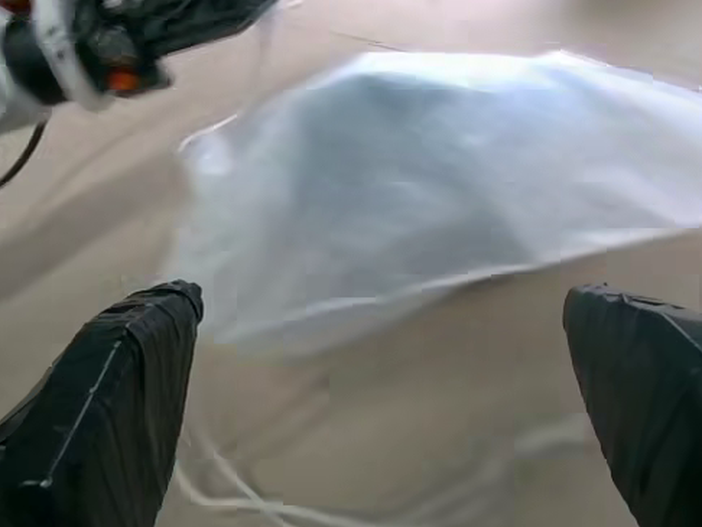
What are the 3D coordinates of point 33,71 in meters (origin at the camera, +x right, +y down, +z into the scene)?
(-0.170, -0.103, 0.294)

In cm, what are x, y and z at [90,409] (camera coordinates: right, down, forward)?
(-2.8, 1.6, 6.0)

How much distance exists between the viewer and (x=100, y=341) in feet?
0.232

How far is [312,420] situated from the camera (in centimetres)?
20.3

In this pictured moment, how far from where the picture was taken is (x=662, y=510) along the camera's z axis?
0.074 metres

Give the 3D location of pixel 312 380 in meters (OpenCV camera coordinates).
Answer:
(-0.014, 0.043, 0.213)

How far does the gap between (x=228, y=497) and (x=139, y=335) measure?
136mm

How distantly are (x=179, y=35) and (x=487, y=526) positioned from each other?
26.8cm

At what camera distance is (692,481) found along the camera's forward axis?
0.225 ft

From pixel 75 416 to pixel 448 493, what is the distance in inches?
5.33

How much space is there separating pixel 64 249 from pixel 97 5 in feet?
0.449

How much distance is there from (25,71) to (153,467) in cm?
29.5

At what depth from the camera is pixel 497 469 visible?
170mm

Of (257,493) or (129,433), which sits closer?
(129,433)

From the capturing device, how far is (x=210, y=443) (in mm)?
207

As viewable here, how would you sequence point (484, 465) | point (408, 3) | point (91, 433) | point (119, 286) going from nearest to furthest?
point (91, 433) < point (484, 465) < point (119, 286) < point (408, 3)

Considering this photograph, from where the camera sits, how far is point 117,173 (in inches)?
14.41

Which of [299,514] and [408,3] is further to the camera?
[408,3]

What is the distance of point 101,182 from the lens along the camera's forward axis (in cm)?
36.5

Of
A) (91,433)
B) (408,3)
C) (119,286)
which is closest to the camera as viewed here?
(91,433)

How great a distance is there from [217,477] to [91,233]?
0.193 metres

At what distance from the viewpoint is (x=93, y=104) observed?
11.99 inches

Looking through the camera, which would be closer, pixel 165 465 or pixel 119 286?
pixel 165 465
